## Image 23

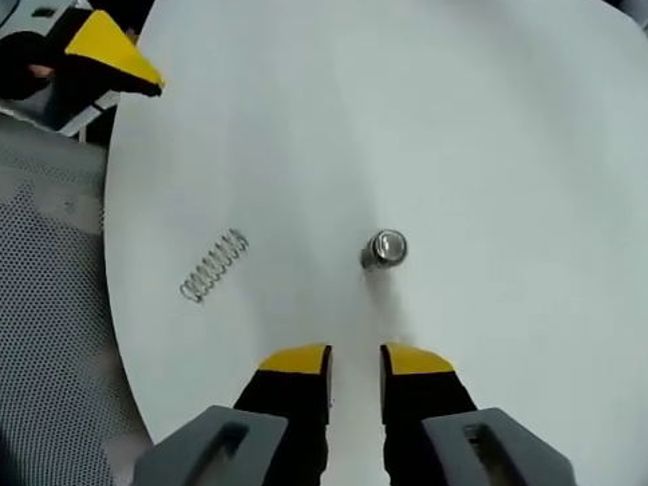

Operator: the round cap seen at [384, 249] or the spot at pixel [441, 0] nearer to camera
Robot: The round cap seen at [384, 249]
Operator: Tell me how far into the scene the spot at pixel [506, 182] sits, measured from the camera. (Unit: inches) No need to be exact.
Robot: 6 inches
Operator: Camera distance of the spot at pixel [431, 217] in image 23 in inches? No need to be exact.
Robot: 6 inches
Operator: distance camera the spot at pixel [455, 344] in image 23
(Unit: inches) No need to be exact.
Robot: 6 inches
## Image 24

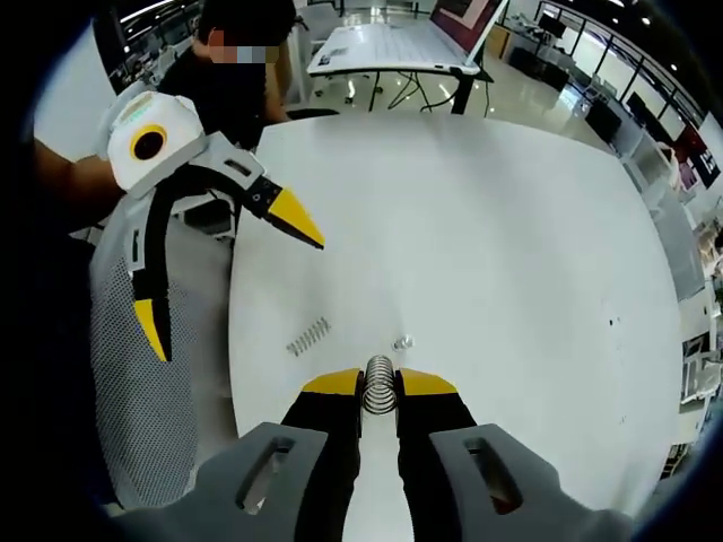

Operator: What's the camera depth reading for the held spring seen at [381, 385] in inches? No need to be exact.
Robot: 4 inches
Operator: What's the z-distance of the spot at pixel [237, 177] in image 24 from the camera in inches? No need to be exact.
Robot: 6 inches
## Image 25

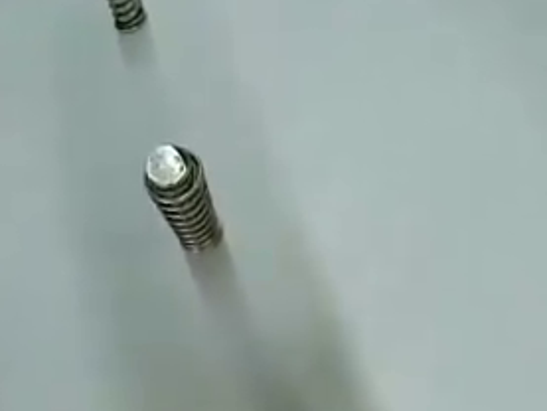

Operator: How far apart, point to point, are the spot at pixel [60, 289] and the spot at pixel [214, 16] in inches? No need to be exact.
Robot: 6 inches
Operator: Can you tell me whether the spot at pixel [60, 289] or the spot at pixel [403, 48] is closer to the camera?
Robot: The spot at pixel [60, 289]
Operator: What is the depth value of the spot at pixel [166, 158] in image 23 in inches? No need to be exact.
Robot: 7 inches
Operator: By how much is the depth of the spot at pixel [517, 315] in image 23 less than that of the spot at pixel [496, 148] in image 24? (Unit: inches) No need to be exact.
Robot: 9 inches
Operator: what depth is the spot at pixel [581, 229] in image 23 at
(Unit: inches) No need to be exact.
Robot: 6 inches
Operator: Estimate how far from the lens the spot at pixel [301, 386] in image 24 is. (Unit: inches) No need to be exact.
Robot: 9 inches
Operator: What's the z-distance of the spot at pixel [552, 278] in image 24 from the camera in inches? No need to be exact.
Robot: 11 inches
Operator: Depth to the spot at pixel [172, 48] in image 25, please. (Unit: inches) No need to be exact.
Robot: 7 inches
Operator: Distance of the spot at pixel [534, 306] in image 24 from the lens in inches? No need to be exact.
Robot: 10 inches
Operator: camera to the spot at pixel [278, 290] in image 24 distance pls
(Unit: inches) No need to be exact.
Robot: 10 inches
